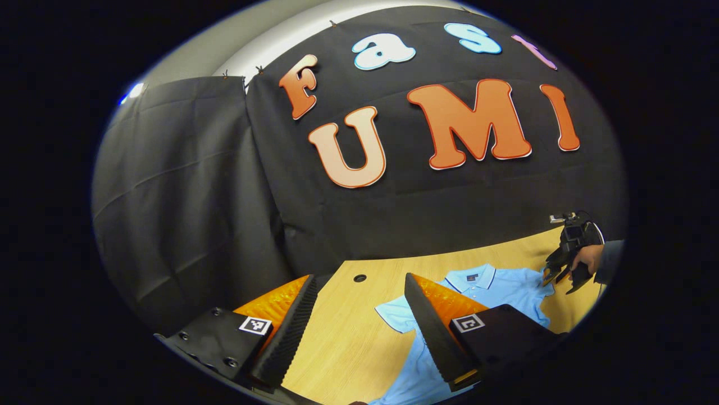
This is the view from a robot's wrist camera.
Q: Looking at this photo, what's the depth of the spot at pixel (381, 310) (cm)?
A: The z-distance from the camera to the spot at pixel (381, 310) is 44.4 centimetres.
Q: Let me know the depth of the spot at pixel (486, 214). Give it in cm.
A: The range from the camera to the spot at pixel (486, 214) is 52.2 centimetres.
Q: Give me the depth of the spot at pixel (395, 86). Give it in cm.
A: The spot at pixel (395, 86) appears at a camera distance of 46.2 centimetres.
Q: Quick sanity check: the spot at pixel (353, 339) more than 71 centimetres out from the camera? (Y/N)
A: N.
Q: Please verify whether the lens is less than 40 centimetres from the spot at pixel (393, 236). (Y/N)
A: N.
